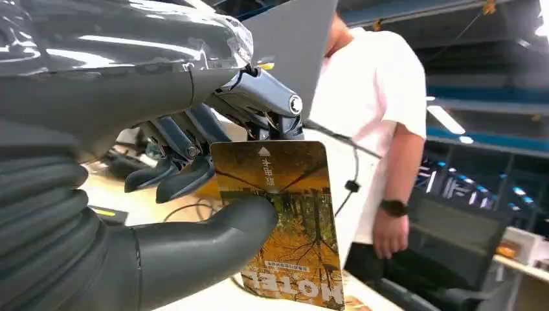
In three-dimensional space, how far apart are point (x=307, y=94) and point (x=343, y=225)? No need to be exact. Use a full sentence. The estimated distance from point (x=343, y=225) to point (x=307, y=94) is 27 cm.
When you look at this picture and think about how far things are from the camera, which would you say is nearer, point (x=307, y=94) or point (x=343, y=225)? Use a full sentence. Of point (x=307, y=94) and point (x=343, y=225), the camera is closer to point (x=307, y=94).
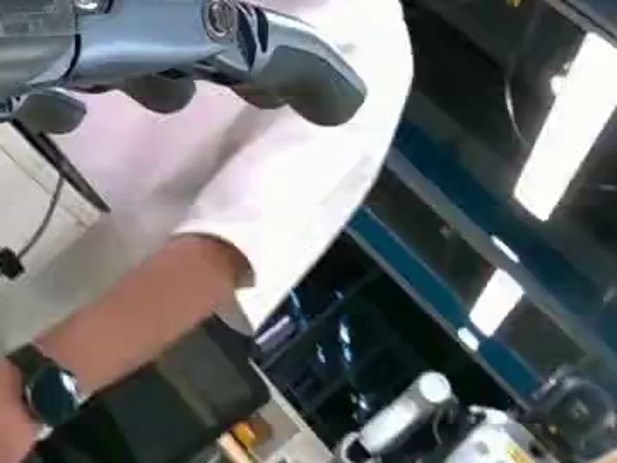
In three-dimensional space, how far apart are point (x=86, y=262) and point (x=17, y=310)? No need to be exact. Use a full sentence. The estimated distance from point (x=17, y=310) to point (x=86, y=262) is 9 cm.
